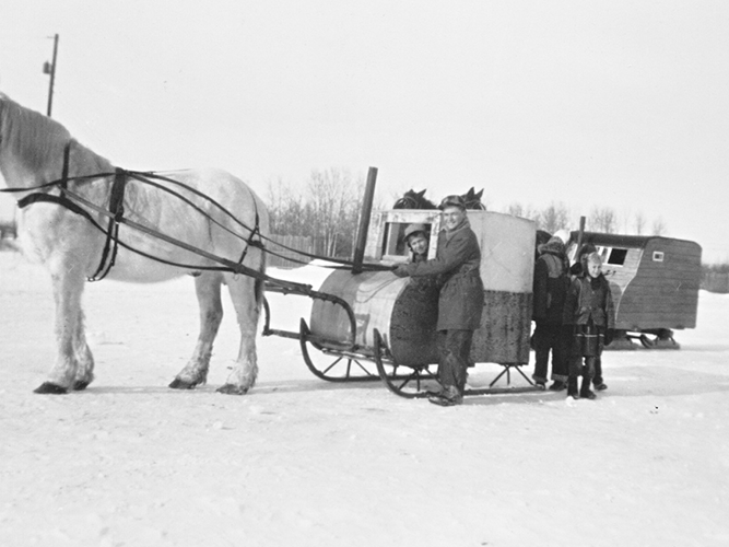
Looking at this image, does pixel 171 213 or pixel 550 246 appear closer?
pixel 171 213

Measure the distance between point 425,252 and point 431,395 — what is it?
1.45 meters

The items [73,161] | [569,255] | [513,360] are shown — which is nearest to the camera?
[73,161]

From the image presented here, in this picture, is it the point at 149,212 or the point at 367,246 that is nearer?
the point at 149,212

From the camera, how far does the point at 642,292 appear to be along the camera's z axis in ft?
52.9

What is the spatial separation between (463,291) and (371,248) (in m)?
1.99

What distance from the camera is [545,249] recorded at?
9.15m

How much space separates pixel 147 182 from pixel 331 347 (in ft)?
8.65

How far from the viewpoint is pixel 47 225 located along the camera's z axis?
6786mm

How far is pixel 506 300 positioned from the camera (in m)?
8.32

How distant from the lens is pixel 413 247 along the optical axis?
26.2ft

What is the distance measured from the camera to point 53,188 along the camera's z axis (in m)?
6.82

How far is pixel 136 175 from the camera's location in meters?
7.16

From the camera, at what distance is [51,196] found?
669 centimetres

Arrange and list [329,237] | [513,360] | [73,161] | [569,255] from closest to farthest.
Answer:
[73,161] → [513,360] → [569,255] → [329,237]

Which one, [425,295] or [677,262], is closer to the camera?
[425,295]

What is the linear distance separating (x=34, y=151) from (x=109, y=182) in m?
0.67

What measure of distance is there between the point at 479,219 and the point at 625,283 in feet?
29.1

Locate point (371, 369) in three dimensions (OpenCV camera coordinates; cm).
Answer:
(9, 128, 1063)

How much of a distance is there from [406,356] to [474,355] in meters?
0.78

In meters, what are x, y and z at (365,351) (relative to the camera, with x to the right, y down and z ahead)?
(0.01, 0.79, 8.04)

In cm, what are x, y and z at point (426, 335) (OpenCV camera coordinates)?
(62, 62, 788)

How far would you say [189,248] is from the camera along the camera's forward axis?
22.9 feet
